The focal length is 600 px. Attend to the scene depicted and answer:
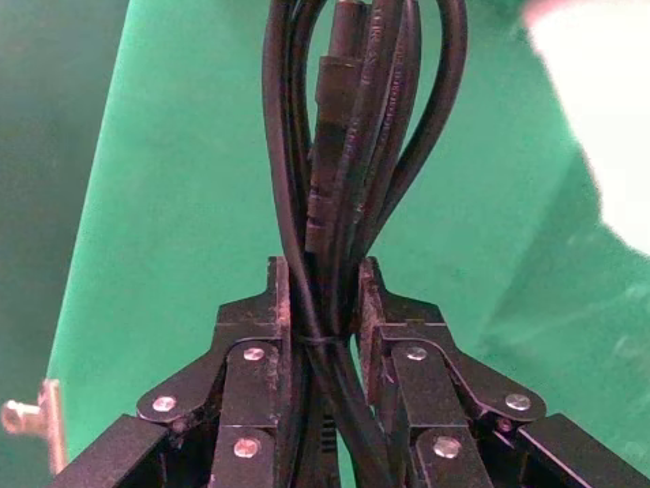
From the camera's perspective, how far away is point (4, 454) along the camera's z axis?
1.631 feet

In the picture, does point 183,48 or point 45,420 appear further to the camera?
point 45,420

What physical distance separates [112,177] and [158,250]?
5.7cm

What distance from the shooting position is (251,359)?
0.380 feet

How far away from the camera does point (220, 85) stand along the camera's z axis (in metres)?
0.325

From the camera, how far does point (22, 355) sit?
0.457m

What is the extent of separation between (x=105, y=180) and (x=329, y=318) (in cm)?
27.9

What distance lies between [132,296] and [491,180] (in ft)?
0.782

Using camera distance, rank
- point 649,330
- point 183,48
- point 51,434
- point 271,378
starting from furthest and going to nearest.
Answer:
point 51,434 > point 183,48 > point 649,330 > point 271,378

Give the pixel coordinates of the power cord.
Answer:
(350, 143)

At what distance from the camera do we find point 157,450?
95 mm

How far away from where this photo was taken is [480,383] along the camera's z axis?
114 mm

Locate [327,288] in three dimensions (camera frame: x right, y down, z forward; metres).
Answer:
(0.000, 0.011, 0.143)

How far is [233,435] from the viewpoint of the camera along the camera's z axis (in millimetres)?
94

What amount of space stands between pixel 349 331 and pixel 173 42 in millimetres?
249

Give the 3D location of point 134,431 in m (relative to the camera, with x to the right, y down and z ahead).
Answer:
(-0.032, 0.032, 0.097)

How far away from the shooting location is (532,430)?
0.101 m
